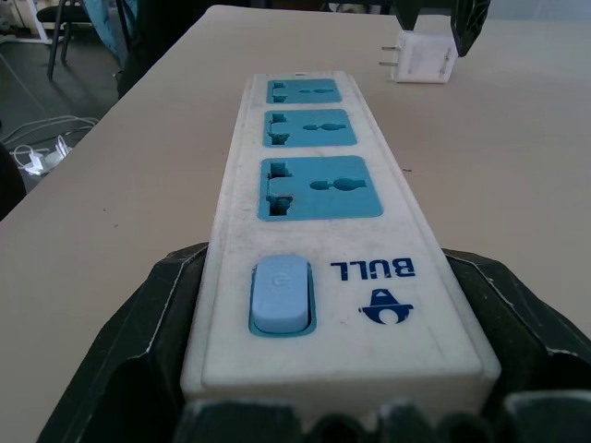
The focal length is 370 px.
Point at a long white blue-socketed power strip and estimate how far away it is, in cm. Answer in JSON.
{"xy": [333, 308], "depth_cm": 6.9}
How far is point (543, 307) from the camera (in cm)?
6.2
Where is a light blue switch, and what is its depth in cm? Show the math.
Location: (280, 306)
Opposite edges: (252, 294), (307, 294)
Apparent span = 307 - 252 = 55 px
Physical span ~ 1.0 cm
Depth = focal length * physical span / apparent span = 370 * 1.0 / 55 = 6.7 cm
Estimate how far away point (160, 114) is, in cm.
24.6
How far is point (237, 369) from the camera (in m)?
0.060
